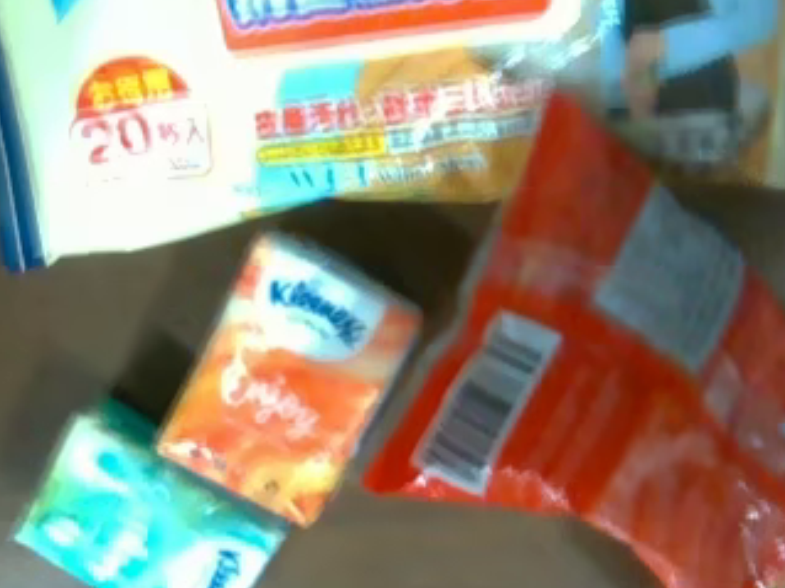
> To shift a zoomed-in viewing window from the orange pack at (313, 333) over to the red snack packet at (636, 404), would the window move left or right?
right
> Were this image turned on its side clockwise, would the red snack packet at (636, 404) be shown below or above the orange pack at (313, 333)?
below
